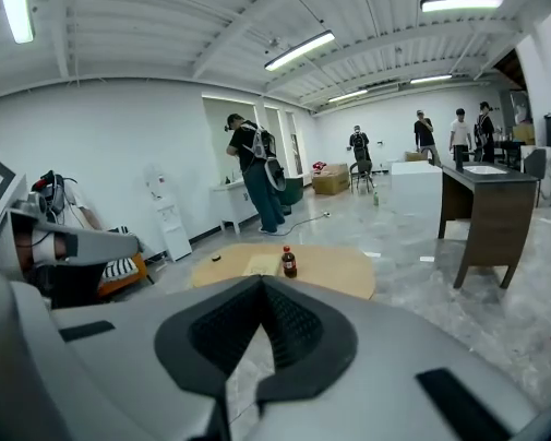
The z-distance from the camera to point (146, 133) is 1.77 m.
Point (226, 167) lies at roughly 2.97 m from the camera.
Point (146, 133) and point (274, 114) are 3.49 m apart.
Between point (337, 110) and point (230, 104), the lens is nearest to point (230, 104).
The distance from the camera to point (330, 203) is 3.24 m.
